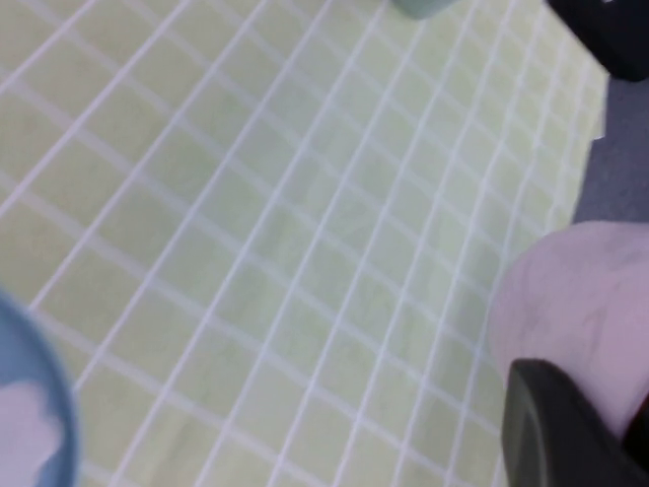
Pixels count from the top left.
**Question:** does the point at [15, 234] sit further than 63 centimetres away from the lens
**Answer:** no

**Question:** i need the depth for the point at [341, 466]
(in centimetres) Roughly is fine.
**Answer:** about 41 centimetres

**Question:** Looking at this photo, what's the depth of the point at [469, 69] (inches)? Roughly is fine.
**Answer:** about 27 inches

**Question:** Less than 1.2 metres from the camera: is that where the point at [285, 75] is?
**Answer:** yes

